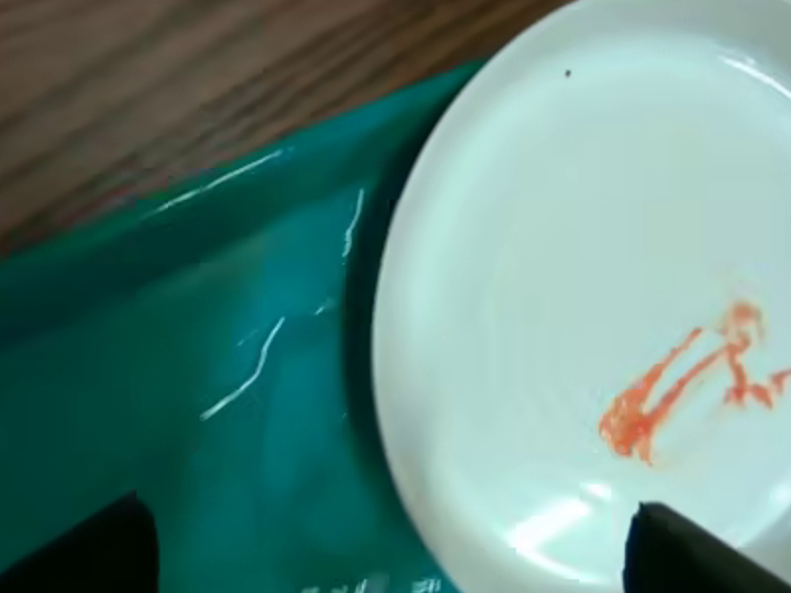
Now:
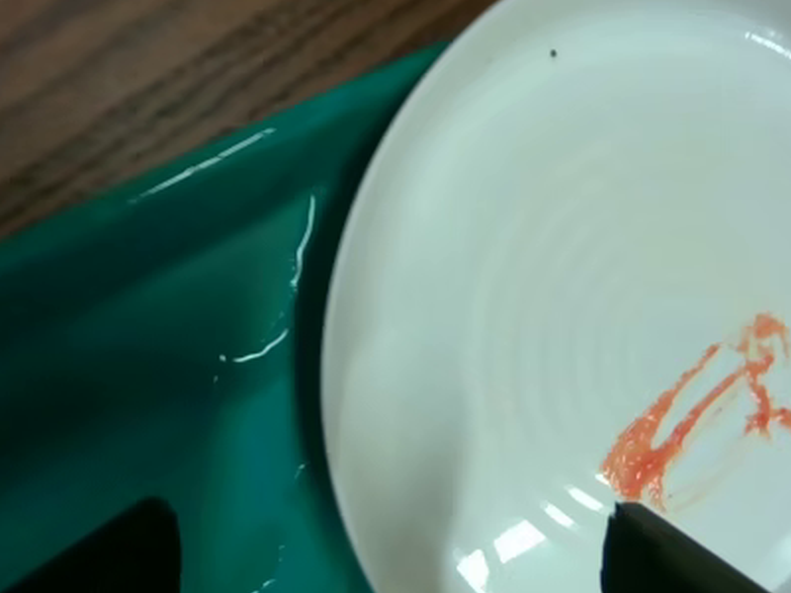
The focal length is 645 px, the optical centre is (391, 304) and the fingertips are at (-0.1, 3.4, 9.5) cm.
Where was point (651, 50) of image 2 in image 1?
[651, 73]
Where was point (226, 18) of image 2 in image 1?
[296, 36]
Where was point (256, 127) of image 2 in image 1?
[320, 126]
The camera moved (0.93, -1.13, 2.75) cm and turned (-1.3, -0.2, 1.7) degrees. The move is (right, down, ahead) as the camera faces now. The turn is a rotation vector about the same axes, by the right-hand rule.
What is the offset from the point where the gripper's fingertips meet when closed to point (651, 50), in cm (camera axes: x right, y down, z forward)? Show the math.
In image 1: (651, 73)
Lens distortion: small
Corrected for the turn = (651, 73) rotated by (1.3, 0.2, -1.7) degrees = (649, 48)
Shift in x = 649 - 651 = -2 px, too small to triangulate
Depth ~ 15.8 cm
Right of the camera = (x - centre x) * depth / focal length = (651 - 391) * 15.8 / 645 = 6.4 cm
Down from the camera = (y - centre y) * depth / focal length = (50 - 304) * 15.8 / 645 = -6.2 cm
Offset = (right, down, depth) - fingertips = (6.4, -6.2, 15.8) - (-0.1, 3.4, 9.5) = (6.5, -9.6, 6.3) cm
Is that point where the fingertips would close? no
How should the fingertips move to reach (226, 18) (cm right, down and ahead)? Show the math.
In image 1: (296, 36)
Lens distortion: small
Corrected for the turn = (296, 36) rotated by (1.3, 0.2, -1.7) degrees = (289, 22)
Shift in x = 289 - 226 = 63 px
Pixels from centre = 289 - 391 = -102 px
Depth = (focal length * move right - pixels from centre * move ahead) / shift = (645 * 0.93 - (-102) * 2.75) / 63 = (599.85 - (-280.5)) / 63 = 880.35 / 63 = 14.0 cm
Right of the camera = (x - centre x) * depth / focal length = (226 - 391) * 14.0 / 645 = -3.6 cm
Down from the camera = (y - centre y) * depth / focal length = (18 - 304) * 14.0 / 645 = -6.2 cm
Offset = (right, down, depth) - fingertips = (-3.6, -6.2, 14.0) - (-0.1, 3.4, 9.5) = (-3.5, -9.6, 4.5) cm
Is that point where the fingertips would close? no
